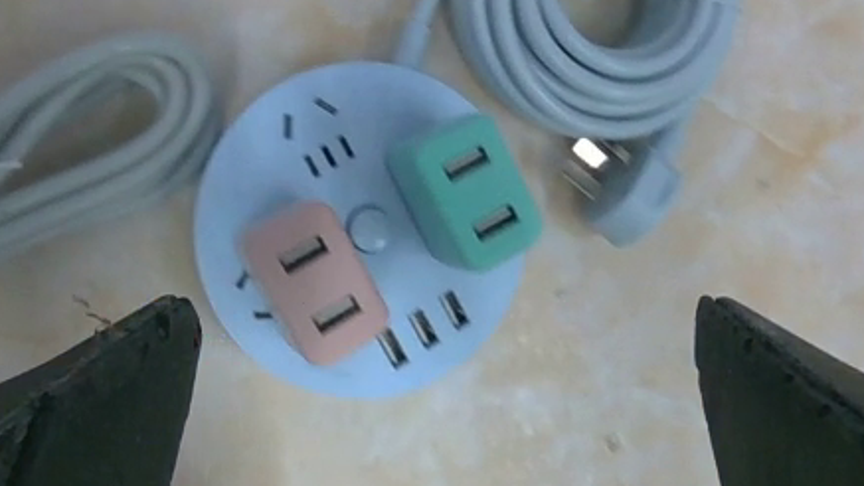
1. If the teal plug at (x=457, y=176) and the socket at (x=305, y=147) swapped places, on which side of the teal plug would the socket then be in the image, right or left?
right
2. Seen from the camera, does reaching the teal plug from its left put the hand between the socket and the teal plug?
yes
